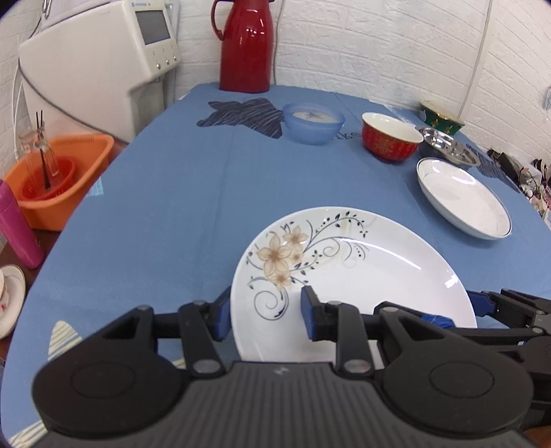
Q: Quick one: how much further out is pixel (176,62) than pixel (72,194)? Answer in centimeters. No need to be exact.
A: By about 18 cm.
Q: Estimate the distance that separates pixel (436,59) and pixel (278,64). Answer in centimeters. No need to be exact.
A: I get 51 cm.
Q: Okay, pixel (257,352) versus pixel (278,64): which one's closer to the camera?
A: Going with pixel (257,352).
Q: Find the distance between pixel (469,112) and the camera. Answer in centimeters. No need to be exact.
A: Somewhere near 69 cm.
